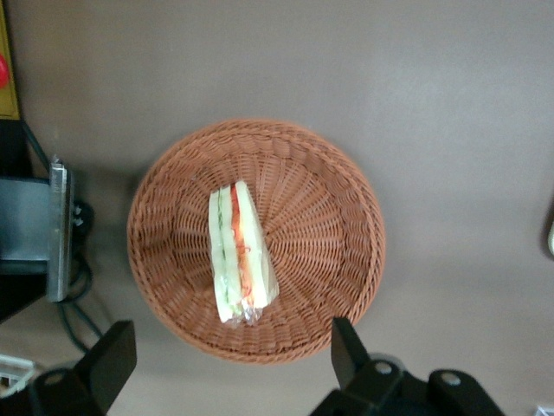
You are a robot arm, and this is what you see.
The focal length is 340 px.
<question>I'd like to know which is nearer the camera: the sandwich near [241, 253] or the surface at [475, 260].</question>
<answer>the sandwich near [241, 253]</answer>
<question>How far is the sandwich near [241, 253] to the surface at [30, 17]?</question>
<answer>around 14.1 inches</answer>
<question>Where along the depth axis is the surface at [460, 290], counting from the camera?</question>
<answer>around 17.2 inches</answer>
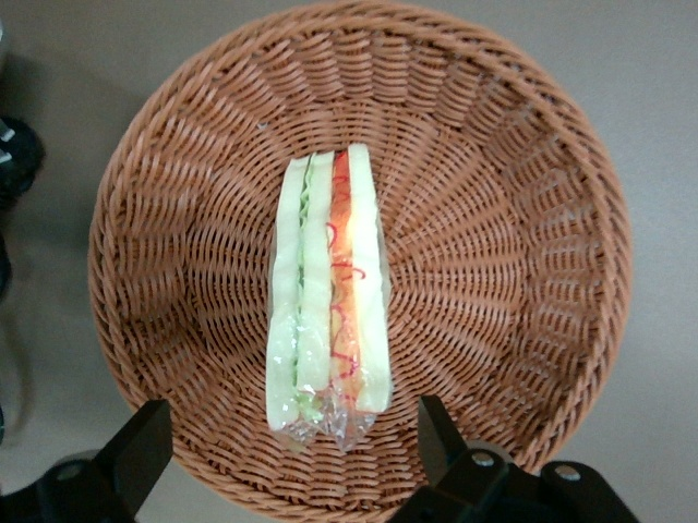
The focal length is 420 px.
<question>I'd like to know which is nearer the camera: the surface at [476, 222] or the sandwich near [328, 307].</question>
<answer>the sandwich near [328, 307]</answer>
<question>How far is the sandwich near [328, 307] to the surface at [95, 17]?</question>
<answer>around 9.4 inches</answer>
<question>Where along the depth axis is the surface at [359, 274], counting from the camera?</question>
<answer>around 7.6 inches</answer>
